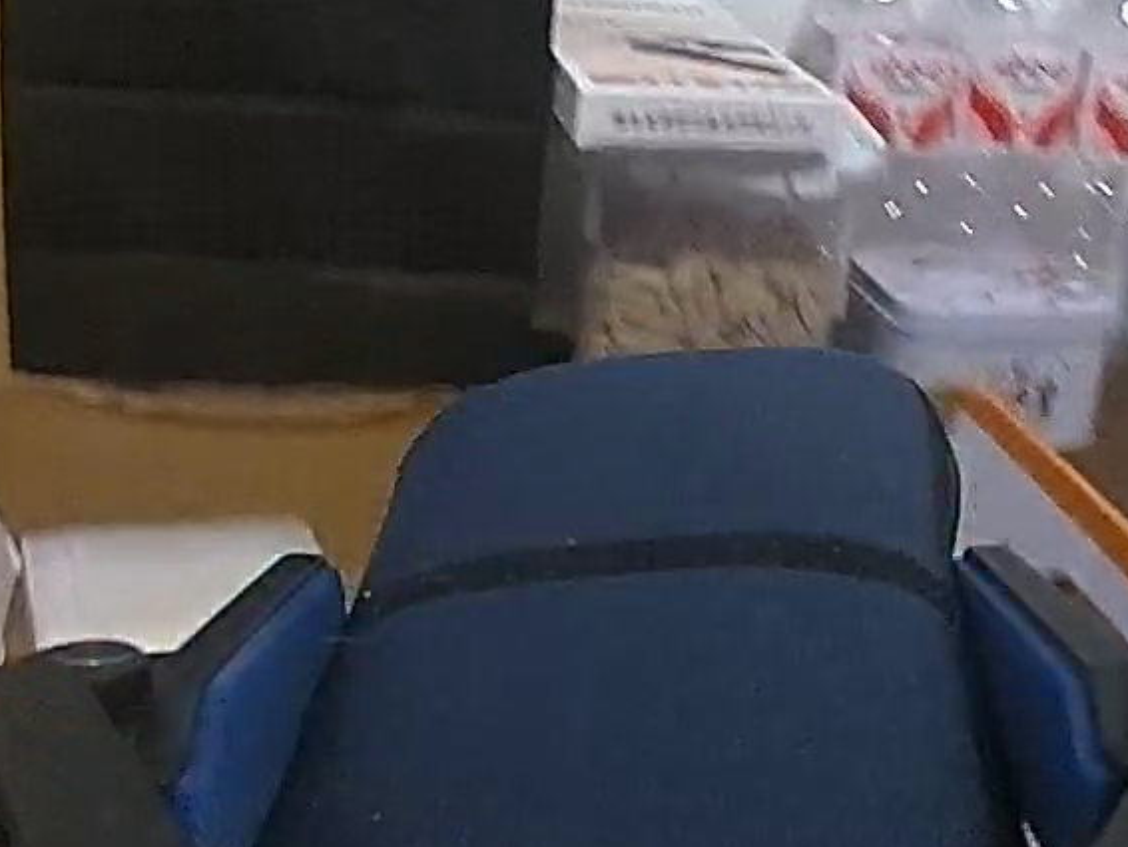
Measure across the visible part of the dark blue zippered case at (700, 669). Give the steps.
Actual size: about 5.9 cm
Edge pixels: (323, 674), (975, 667)
Size in the image = sqrt((975 - 323)^2 + (674 - 667)^2) = 652 px
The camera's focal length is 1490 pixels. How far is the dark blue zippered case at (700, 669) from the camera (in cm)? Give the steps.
Distance = focal length * actual size / size in the image = 1490 * 5.9 / 652 = 13.5 cm
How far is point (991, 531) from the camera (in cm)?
44.5
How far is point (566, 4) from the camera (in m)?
0.622
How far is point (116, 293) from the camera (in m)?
0.531
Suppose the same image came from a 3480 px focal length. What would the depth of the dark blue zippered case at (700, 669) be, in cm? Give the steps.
Distance = focal length * actual size / size in the image = 3480 * 5.9 / 652 = 31.5 cm
